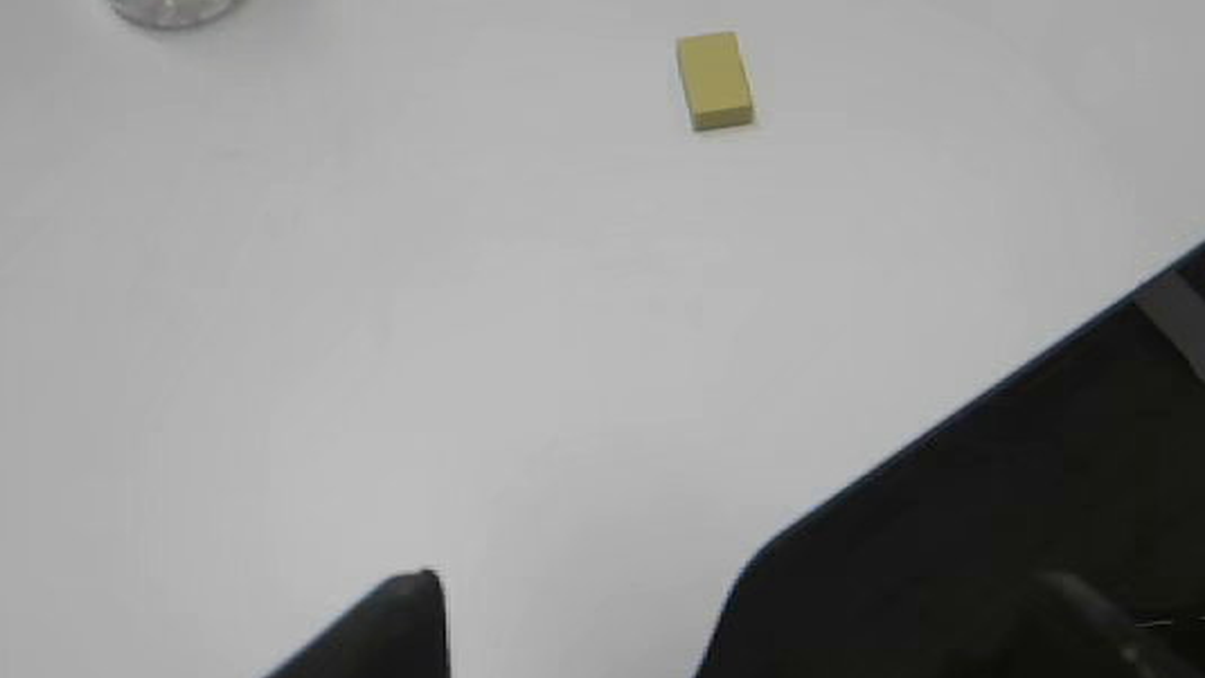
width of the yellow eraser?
2.1 centimeters.
